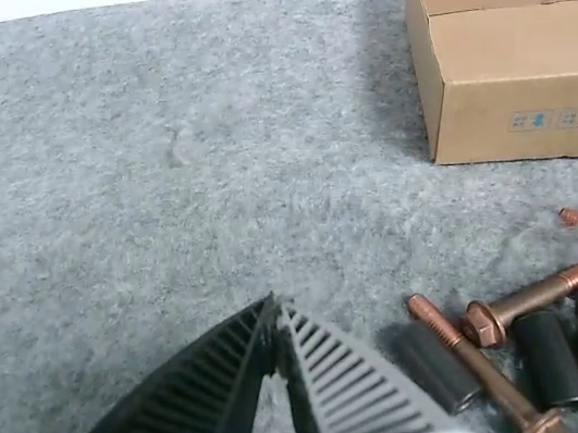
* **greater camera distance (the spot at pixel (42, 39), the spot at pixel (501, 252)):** The spot at pixel (42, 39).
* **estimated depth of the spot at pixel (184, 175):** 0.28m.
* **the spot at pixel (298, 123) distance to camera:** 0.30m.
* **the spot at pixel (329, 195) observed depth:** 0.25m.
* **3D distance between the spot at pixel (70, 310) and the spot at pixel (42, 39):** 0.27m.
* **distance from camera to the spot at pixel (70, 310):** 0.24m.
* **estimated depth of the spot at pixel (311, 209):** 0.25m.
